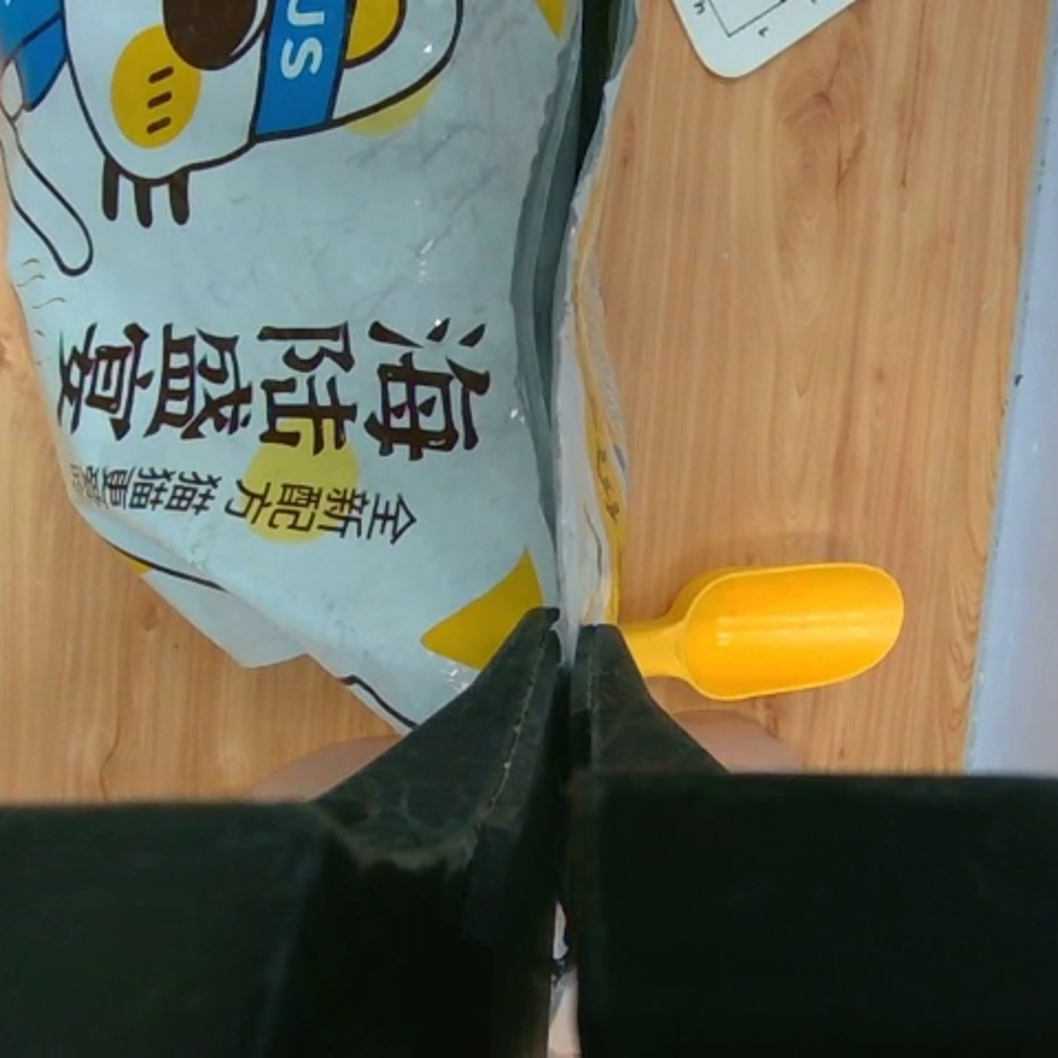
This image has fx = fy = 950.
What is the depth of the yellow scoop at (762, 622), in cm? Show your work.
True span ≈ 5.7 cm
Endpoints: (760, 569), (766, 693)
Apparent span = √((766 - 760)² + (693 - 569)²) = 124 px
Distance = focal length · true span / apparent span = 950 · 5.7 / 124 = 43.7 cm
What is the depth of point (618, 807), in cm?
3.4
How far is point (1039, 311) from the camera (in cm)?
55.7
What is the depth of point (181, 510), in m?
0.18
